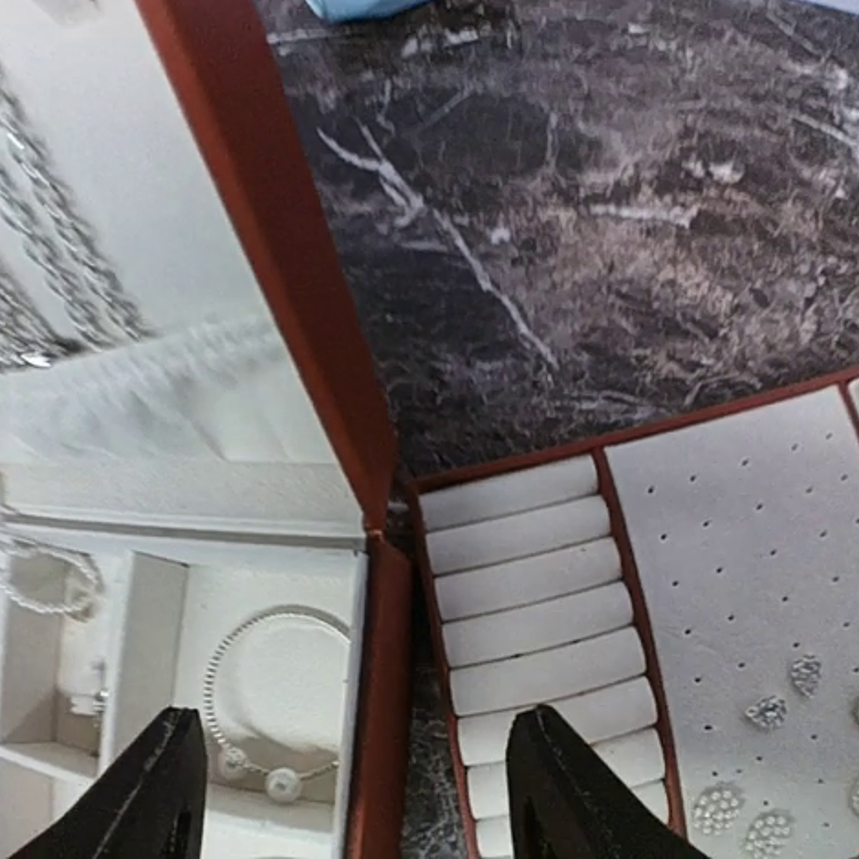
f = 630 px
Suppose the picture is rotated 270 degrees clockwise. Is the lid at (244, 418) then in the top or bottom half?
bottom

If the right half of the photo were blacked out, could you still see the lid at (244, 418)?
yes

